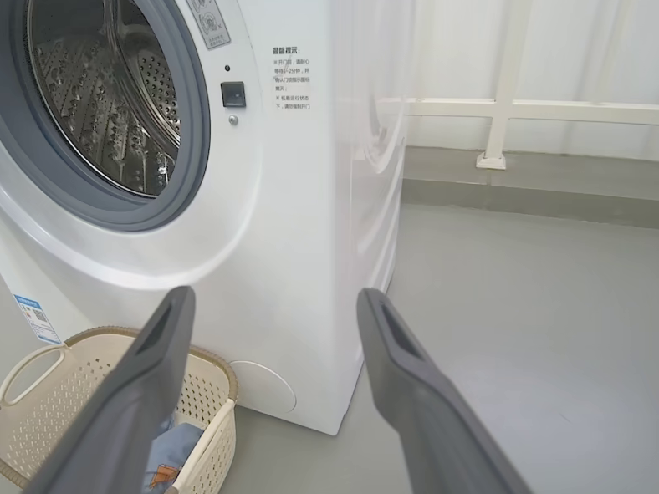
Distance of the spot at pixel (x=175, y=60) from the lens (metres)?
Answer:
Approximately 0.360 metres
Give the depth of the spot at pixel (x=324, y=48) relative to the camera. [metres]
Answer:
Approximately 0.309 metres
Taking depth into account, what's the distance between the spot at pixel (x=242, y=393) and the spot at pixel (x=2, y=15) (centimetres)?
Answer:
Approximately 56.9 centimetres
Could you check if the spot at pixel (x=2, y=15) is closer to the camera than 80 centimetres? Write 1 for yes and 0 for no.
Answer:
1
